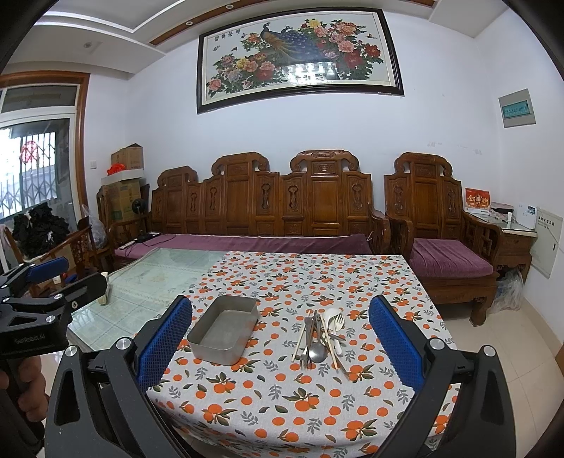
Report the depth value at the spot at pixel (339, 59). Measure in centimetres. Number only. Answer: 126.4
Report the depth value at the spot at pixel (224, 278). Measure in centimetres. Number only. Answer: 81.7
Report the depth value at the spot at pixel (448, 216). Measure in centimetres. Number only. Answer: 130.3
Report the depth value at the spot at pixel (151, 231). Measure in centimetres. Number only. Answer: 200.4
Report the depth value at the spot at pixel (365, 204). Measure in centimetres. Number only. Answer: 149.9
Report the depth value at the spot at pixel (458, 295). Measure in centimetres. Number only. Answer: 88.3
